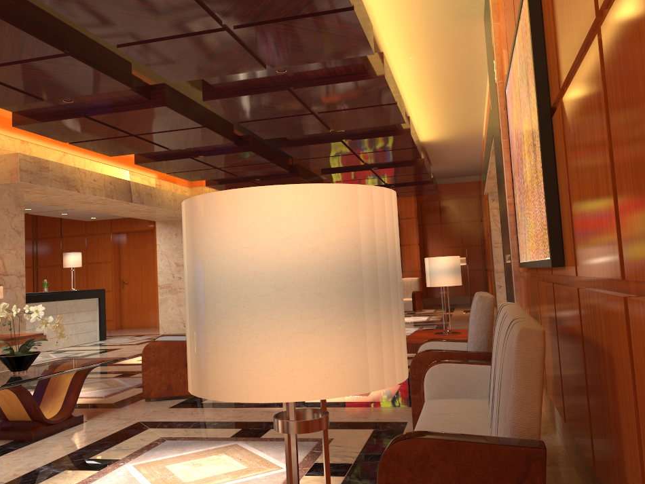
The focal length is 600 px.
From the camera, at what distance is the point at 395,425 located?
15.0 ft

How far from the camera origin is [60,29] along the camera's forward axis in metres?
5.35

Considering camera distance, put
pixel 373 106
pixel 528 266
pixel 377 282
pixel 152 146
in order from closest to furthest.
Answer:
pixel 377 282
pixel 528 266
pixel 373 106
pixel 152 146

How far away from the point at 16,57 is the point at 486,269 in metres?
15.8

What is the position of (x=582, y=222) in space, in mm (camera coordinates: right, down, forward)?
(998, -73, 2308)

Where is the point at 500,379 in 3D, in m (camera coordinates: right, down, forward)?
(0.69, 0.53, 2.35)

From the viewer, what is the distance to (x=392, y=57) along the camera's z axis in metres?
8.44

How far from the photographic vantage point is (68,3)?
4.44 meters

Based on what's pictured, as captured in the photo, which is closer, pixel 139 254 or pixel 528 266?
pixel 528 266

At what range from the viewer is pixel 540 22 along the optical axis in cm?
288

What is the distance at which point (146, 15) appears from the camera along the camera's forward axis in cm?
473

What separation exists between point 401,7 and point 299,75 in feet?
4.82

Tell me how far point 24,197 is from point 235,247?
10.4 metres

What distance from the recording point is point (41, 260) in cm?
1713

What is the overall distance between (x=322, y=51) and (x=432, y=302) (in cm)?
1523

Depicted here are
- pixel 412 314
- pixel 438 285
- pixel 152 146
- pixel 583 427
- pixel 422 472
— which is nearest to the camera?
pixel 422 472

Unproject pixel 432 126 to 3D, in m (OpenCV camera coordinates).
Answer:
(2.32, -2.45, 12.68)

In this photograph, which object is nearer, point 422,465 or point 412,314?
point 422,465

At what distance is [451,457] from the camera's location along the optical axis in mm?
2017

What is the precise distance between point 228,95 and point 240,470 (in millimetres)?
4550

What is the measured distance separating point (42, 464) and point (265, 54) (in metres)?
3.88

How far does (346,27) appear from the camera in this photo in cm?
516

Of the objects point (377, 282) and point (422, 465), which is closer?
point (377, 282)
